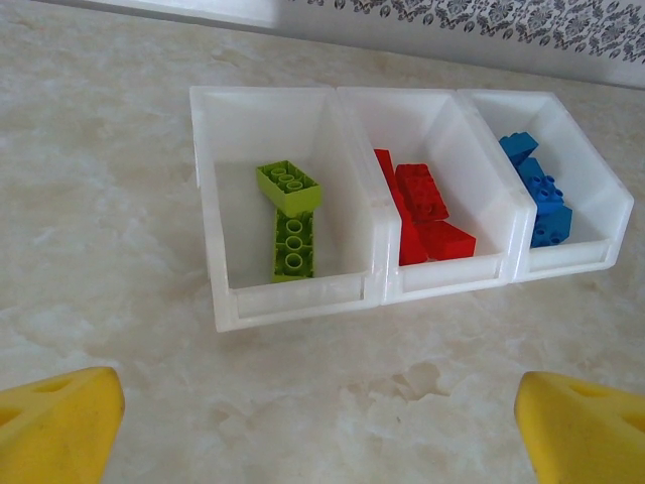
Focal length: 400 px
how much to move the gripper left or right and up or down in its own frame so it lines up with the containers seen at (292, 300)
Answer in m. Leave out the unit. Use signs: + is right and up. -0.018, -0.082
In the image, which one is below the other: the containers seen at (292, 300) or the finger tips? the finger tips
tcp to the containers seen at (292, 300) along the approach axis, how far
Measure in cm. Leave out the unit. 15.9
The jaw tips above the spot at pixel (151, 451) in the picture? yes
